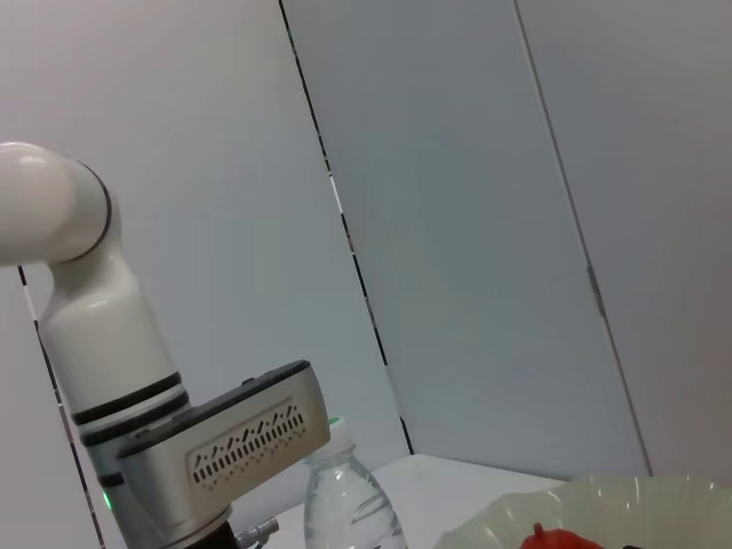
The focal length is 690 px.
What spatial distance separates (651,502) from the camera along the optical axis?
50.9cm

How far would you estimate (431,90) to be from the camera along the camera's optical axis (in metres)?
0.740

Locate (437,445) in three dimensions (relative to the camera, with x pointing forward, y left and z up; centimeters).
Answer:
(91.2, -8.4, -22.3)

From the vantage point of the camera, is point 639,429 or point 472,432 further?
point 472,432

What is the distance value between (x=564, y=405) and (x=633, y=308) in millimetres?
147

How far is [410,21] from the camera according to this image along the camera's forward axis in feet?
2.429

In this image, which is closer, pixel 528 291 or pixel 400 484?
pixel 528 291

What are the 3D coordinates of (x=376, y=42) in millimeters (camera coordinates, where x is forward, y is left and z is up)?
(800, -4, 268)

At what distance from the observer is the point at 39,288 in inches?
31.82

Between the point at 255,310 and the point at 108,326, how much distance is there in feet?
1.934

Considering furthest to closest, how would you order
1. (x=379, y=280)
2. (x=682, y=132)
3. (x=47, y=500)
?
(x=379, y=280) > (x=47, y=500) > (x=682, y=132)

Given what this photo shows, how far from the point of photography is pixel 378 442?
95.6 centimetres

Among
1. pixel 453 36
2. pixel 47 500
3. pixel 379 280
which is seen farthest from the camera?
pixel 379 280

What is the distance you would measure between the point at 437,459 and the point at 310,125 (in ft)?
1.591

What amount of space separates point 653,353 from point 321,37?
572 mm

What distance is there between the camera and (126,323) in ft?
1.063

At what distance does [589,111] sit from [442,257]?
270 mm

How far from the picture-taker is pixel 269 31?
957 mm

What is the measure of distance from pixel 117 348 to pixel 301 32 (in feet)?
2.351

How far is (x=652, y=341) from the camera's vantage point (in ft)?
1.916

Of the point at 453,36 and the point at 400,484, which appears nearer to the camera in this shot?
the point at 453,36

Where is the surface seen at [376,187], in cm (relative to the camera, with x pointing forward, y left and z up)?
(87.7, -0.4, 11.3)

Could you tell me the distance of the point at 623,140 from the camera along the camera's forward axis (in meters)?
0.556
